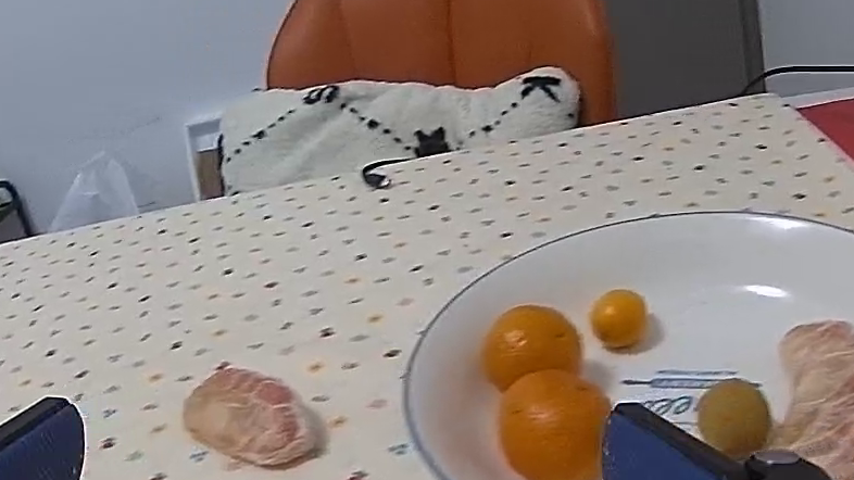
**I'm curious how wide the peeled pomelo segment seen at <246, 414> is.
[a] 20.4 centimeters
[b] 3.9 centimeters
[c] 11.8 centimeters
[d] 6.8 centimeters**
[b] 3.9 centimeters

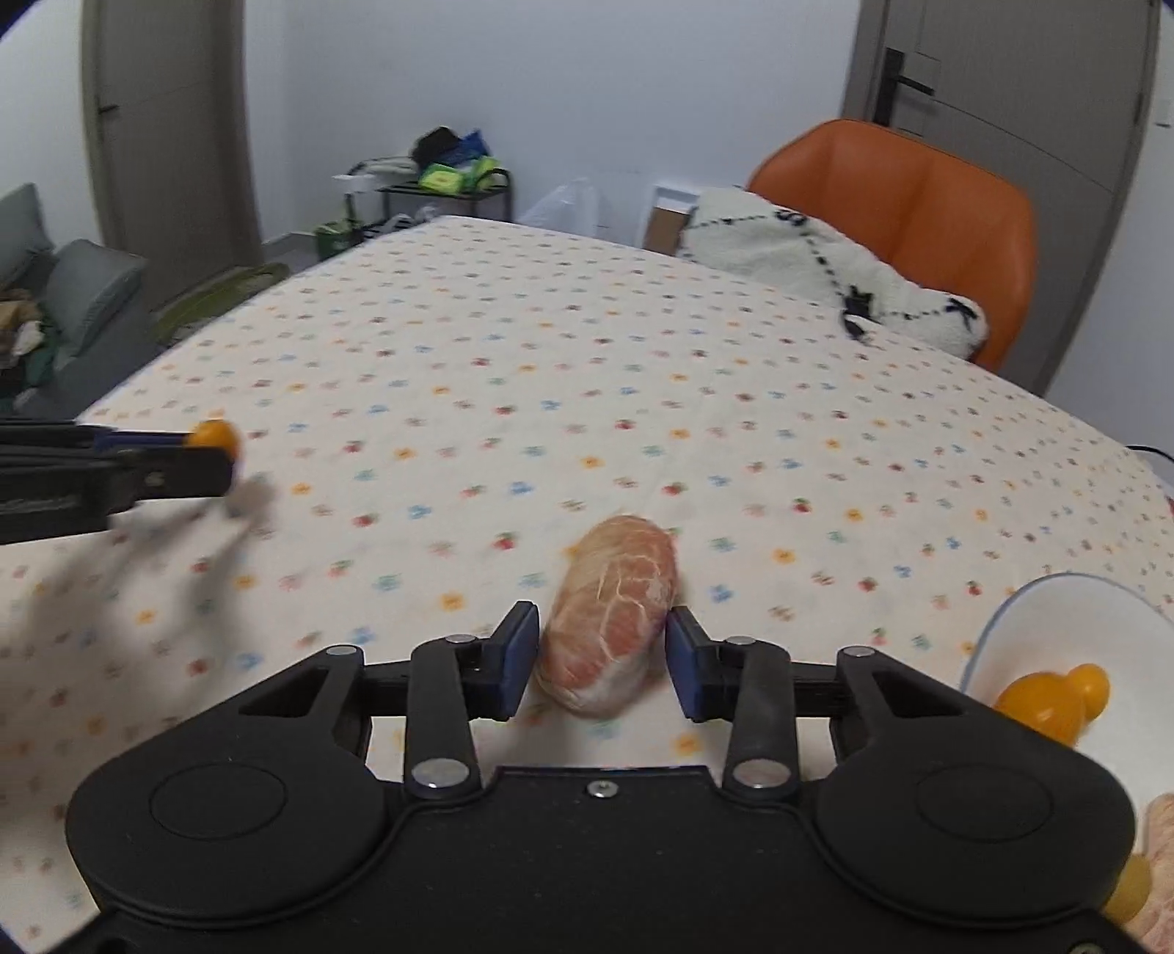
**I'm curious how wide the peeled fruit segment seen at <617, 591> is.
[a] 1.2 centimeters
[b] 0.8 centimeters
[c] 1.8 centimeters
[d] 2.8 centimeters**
[d] 2.8 centimeters

